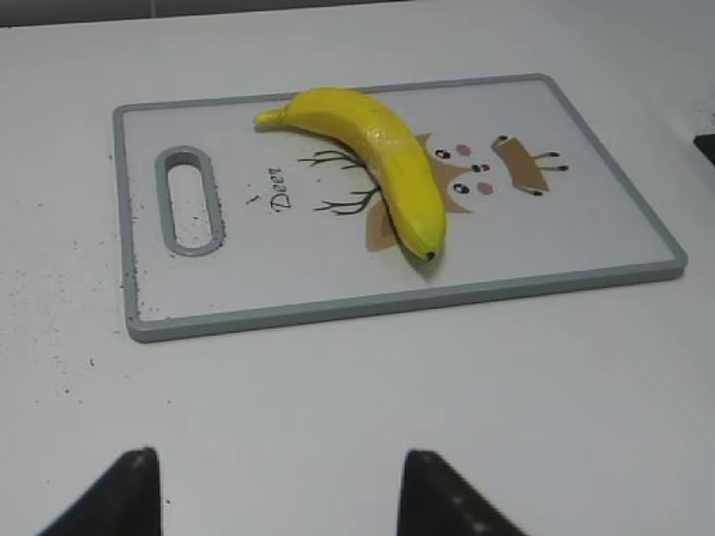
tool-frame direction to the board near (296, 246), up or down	Down.
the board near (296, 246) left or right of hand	Right.
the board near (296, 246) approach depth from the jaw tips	34.3 cm.
